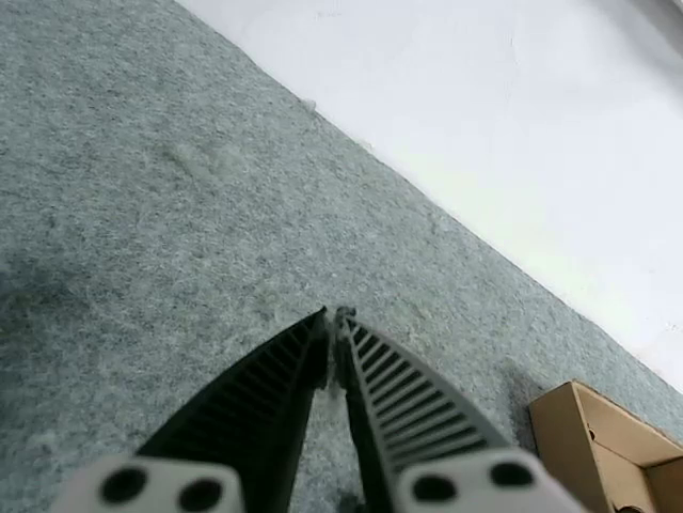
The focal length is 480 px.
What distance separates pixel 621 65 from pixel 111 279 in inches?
15.45

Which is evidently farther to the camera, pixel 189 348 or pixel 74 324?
pixel 189 348

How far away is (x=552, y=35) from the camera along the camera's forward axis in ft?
1.21

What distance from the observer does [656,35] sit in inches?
14.10

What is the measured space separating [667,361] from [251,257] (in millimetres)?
526

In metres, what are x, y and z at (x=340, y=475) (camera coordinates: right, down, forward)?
(0.000, 0.102, 0.228)

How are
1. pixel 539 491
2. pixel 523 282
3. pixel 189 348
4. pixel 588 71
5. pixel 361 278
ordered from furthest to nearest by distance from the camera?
pixel 523 282
pixel 588 71
pixel 361 278
pixel 189 348
pixel 539 491

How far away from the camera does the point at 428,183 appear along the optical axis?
464 mm

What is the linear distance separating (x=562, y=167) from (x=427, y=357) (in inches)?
9.22

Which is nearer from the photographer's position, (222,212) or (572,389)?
(222,212)

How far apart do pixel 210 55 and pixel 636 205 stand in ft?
1.30

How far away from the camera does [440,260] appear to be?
16.11 inches

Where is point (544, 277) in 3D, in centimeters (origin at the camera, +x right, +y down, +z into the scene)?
(21.6, 2.0, 51.1)

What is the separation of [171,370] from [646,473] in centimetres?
40.1

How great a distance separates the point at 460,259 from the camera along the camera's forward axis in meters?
0.43

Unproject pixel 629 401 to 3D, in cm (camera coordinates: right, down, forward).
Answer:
(28.2, 13.9, 47.1)

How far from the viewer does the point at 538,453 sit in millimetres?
331

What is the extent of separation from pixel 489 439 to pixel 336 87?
38.1cm

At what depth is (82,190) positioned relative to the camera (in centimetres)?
23.4

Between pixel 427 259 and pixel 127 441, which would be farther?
pixel 427 259

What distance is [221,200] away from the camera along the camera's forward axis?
0.29 m

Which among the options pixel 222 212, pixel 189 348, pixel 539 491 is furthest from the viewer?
pixel 222 212

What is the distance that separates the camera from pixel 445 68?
0.40 m
